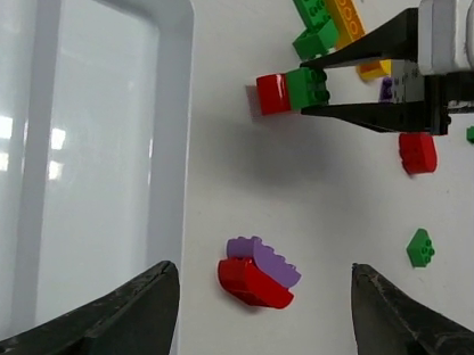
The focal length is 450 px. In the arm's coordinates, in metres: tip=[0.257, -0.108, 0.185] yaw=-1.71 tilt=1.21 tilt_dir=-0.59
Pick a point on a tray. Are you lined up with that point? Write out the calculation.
Tray: pixel (58, 44)
Going straight down, the gripper lands at: (50, 271)
Gap right in the picture ≈ -0.018 m
Gap up in the picture ≈ 0.121 m
Picture right, in the arm's axes = (cos(yaw), sin(yaw)) = (cos(-1.71), sin(-1.71)) = (-0.139, -0.990)
Picture up, in the arm's axes = (-sin(yaw), cos(yaw)) = (0.990, -0.139)
Move = gap right · picture right + gap up · picture up = -0.018 · (-0.139, -0.990) + 0.121 · (0.990, -0.139) = (0.122, 0.001) m
Goal = tip + move = (0.257, -0.108) + (0.122, 0.001) = (0.379, -0.107) m
Distance to move = √(0.122² + 0.001²) = 0.122 m
Lined up (within 0.02 m)? 0.122 ≥ 0.02, so no
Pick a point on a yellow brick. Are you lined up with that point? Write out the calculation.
Yellow brick: pixel (340, 5)
Going straight down, the gripper lands at: (50, 271)
Gap right in the picture ≈ 0.257 m
Gap up in the picture ≈ 0.277 m
Picture right, in the arm's axes = (cos(yaw), sin(yaw)) = (cos(-1.71), sin(-1.71)) = (-0.139, -0.990)
Picture up, in the arm's axes = (-sin(yaw), cos(yaw)) = (0.990, -0.139)
Move = gap right · picture right + gap up · picture up = 0.257 · (-0.139, -0.990) + 0.277 · (0.990, -0.139) = (0.239, -0.293) m
Goal = tip + move = (0.257, -0.108) + (0.239, -0.293) = (0.496, -0.401) m
Distance to move = √(0.239² + (-0.293)²) = 0.378 m
Lined up (within 0.02 m)? 0.378 ≥ 0.02, so no
